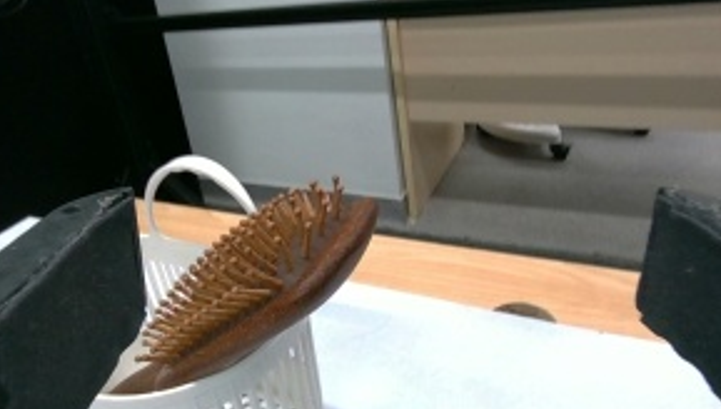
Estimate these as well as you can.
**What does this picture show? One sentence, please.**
It shows a wooden hairbrush sitting in a white basket on a table, seen between the two dark fingers of a gripper.

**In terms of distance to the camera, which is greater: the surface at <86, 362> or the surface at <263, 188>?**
surface at <263, 188>

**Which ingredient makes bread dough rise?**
Usually yeast

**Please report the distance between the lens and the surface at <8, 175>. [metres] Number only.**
1.40

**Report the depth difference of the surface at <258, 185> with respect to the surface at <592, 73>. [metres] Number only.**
0.58

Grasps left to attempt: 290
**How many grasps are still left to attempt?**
290 grasps

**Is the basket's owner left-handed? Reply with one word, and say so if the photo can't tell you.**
Unknown

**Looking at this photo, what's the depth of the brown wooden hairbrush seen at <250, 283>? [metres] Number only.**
0.21

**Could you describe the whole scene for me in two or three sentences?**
A wooden hairbrush with wooden bristles rests in a white plastic basket with a looped handle, between two dark gripper fingers. The basket stands on a white surface over a light wood tabletop. Behind it are grey and beige panels, a grey floor and part of what looks like a wheeled chair.

